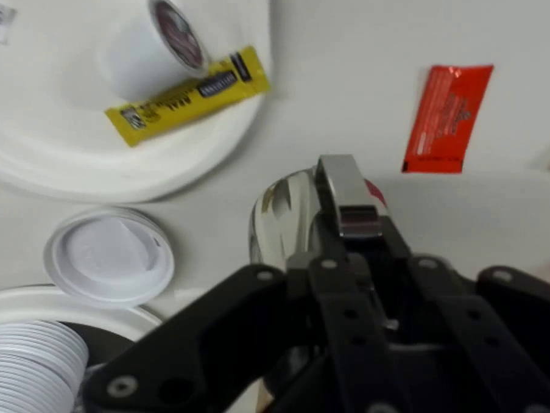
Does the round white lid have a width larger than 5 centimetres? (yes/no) yes
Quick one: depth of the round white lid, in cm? 34.9 centimetres
